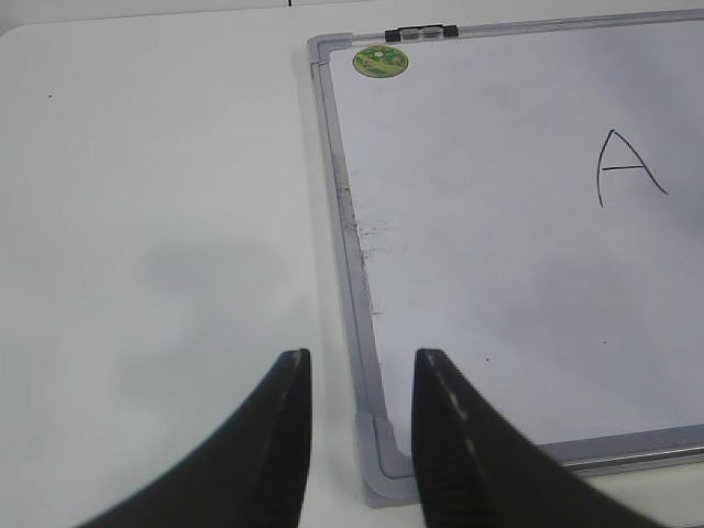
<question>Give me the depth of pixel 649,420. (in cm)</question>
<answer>31</answer>
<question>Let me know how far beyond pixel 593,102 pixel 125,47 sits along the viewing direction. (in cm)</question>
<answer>7</answer>
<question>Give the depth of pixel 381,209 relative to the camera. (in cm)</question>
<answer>42</answer>
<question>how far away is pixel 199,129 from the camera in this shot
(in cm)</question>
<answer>48</answer>
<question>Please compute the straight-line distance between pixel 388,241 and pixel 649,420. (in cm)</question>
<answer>20</answer>
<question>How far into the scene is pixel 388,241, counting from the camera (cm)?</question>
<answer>40</answer>
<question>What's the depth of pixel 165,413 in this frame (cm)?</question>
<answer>32</answer>
